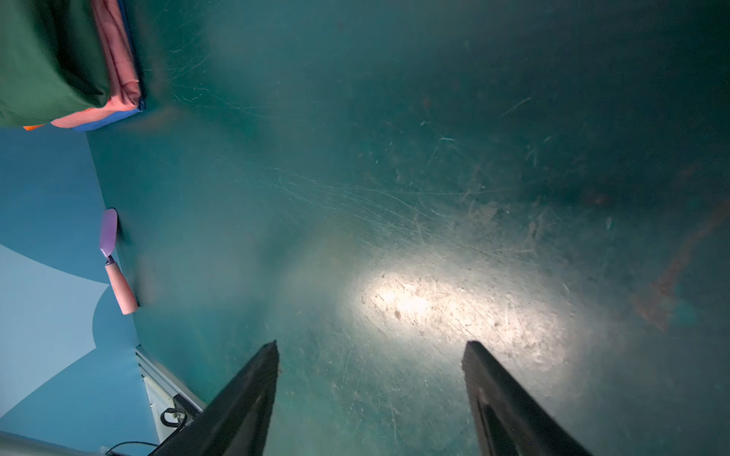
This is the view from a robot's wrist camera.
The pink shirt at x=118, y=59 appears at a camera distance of 12 in.
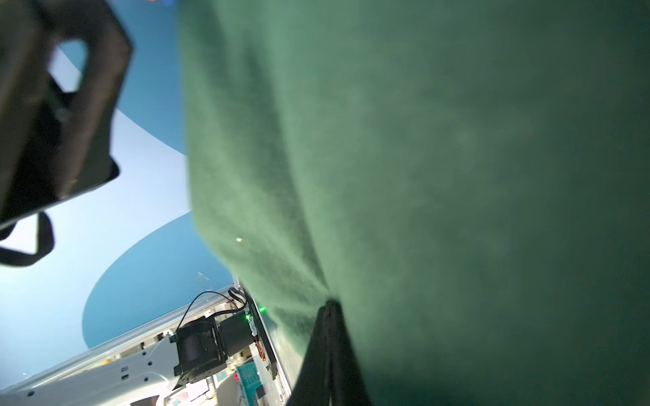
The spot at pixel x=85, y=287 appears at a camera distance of 22 in.
